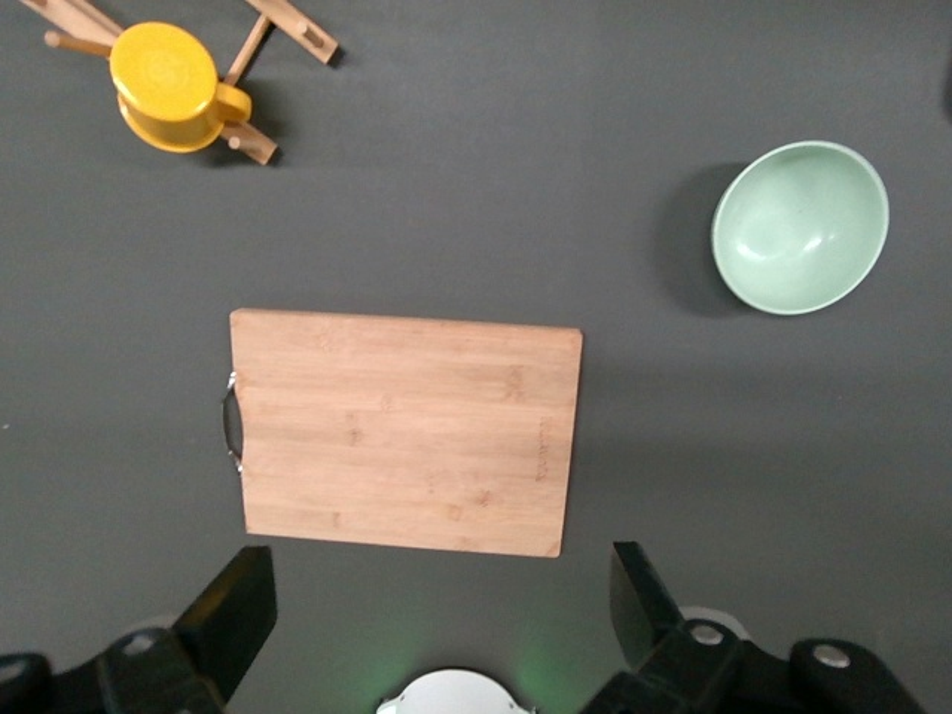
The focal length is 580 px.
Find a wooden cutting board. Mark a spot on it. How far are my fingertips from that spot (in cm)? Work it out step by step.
Where the fingertips would meet: pixel (444, 581), depth: about 16.4 cm
Wooden cutting board: pixel (394, 430), depth: about 56.1 cm
Forward = object depth - fingertip depth = 56.1 - 16.4 = 39.7 cm
Right of the fingertips: about -7.3 cm
Down from the fingertips: about 0.3 cm
Total distance = sqrt(forward^2 + right^2 + down^2) = sqrt(39.7^2 + (-7.3)^2 + 0.3^2) = 40.4 cm
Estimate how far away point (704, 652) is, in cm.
10.0
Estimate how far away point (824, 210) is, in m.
0.478
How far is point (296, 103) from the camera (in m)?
0.498
